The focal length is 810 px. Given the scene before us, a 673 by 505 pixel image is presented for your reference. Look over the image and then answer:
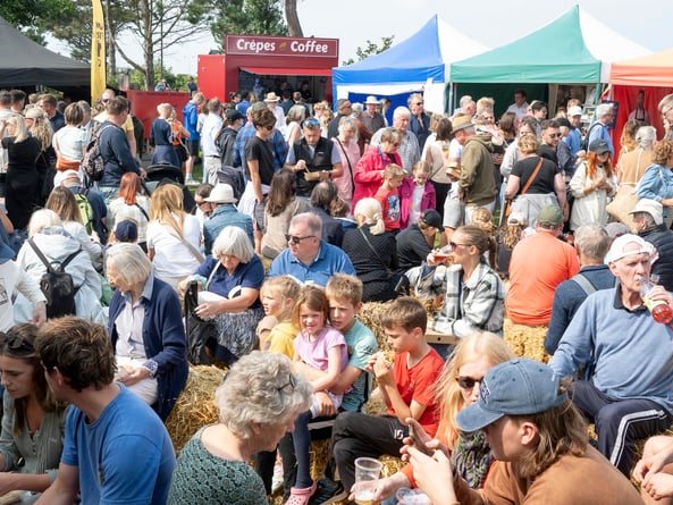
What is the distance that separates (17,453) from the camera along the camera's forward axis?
151 inches

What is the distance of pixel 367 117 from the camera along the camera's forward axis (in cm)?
1258

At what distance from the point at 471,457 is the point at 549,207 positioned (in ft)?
11.2

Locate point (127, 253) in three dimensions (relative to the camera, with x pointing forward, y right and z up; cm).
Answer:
(449, -116, -1)

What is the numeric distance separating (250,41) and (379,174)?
712 inches

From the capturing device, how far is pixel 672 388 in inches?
174

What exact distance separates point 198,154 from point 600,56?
993cm

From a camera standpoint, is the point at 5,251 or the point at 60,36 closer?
the point at 5,251

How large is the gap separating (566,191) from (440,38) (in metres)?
8.46

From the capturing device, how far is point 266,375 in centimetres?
281

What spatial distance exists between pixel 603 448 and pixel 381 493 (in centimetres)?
170

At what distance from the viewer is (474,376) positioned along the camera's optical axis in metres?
3.45

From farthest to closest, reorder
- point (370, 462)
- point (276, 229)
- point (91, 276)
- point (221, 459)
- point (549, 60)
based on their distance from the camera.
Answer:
point (549, 60), point (276, 229), point (91, 276), point (370, 462), point (221, 459)

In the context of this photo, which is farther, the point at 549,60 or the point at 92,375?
the point at 549,60

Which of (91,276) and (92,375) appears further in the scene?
(91,276)

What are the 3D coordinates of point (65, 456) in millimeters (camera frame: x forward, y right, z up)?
(3255, -1095, -825)

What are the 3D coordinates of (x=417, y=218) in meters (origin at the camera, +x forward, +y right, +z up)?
(8.60, 0.86, 0.36)

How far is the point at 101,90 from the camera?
1511cm

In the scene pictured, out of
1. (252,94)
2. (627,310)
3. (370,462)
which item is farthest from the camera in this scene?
(252,94)

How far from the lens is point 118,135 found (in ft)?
27.6

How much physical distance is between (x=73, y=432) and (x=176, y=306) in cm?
146

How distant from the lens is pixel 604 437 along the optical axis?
4.36 m

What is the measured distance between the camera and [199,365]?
5.59m
